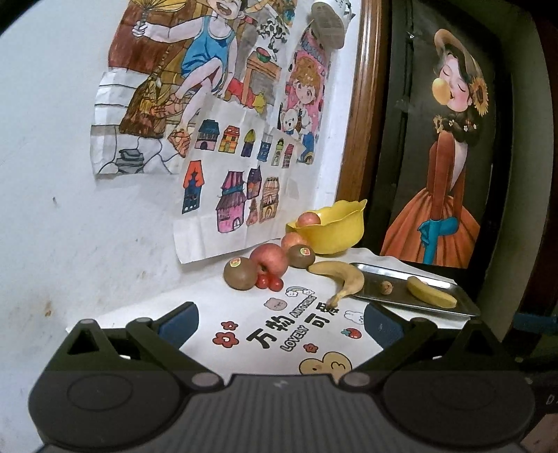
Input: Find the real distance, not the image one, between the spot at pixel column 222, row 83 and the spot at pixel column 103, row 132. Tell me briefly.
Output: About 21.5 centimeters.
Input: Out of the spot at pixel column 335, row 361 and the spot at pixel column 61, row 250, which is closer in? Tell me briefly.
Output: The spot at pixel column 61, row 250 is closer.
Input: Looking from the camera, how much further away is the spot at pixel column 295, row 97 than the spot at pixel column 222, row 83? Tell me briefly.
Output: Approximately 21.1 centimeters.
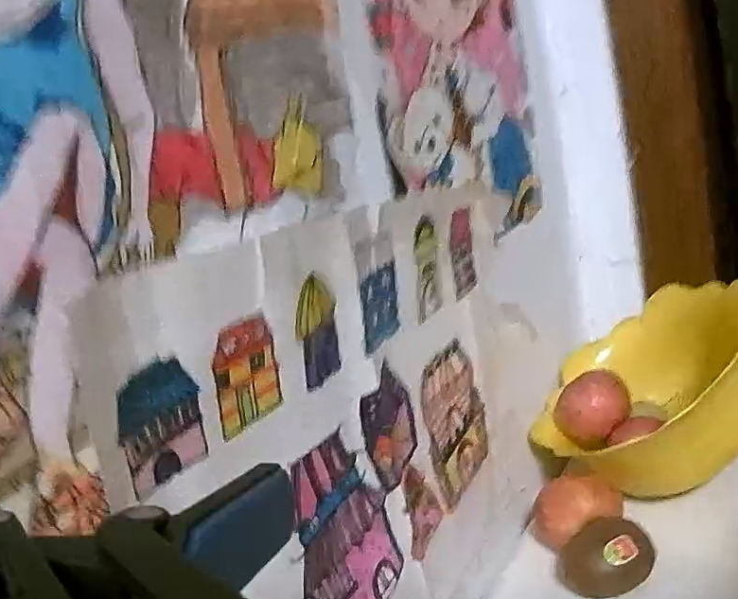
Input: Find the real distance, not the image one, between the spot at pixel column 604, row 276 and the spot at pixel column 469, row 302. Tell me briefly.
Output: About 28.0 centimeters.
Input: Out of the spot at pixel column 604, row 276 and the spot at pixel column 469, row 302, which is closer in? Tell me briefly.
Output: The spot at pixel column 469, row 302 is closer.
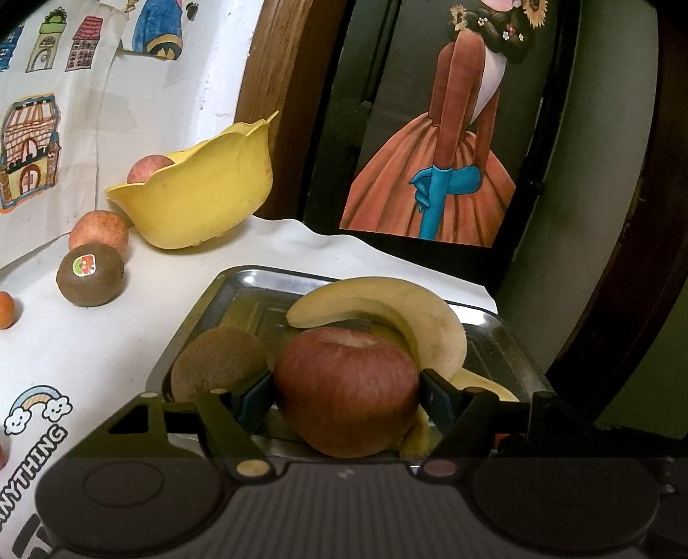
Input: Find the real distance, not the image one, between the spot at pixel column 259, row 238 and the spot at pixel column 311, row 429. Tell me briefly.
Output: About 33.5 centimeters.
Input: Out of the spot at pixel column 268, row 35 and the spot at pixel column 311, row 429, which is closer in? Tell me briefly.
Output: The spot at pixel column 311, row 429 is closer.
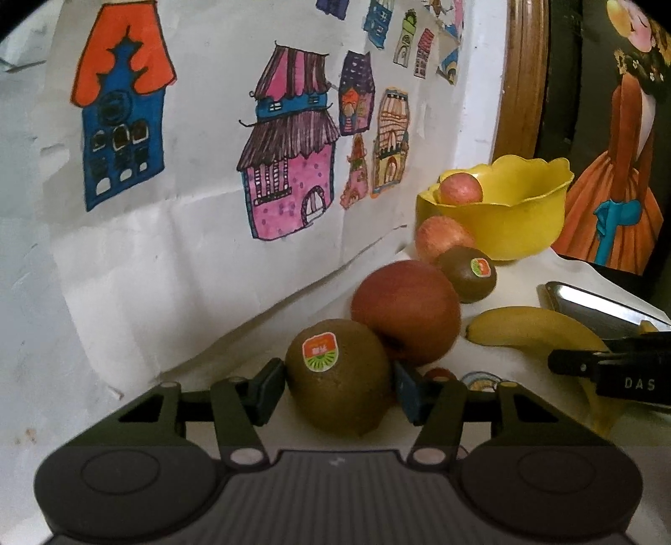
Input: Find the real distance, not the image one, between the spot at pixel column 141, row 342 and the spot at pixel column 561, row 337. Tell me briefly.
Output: About 26.6 centimeters.
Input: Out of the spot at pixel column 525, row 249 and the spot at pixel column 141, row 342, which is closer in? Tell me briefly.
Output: The spot at pixel column 141, row 342 is closer.
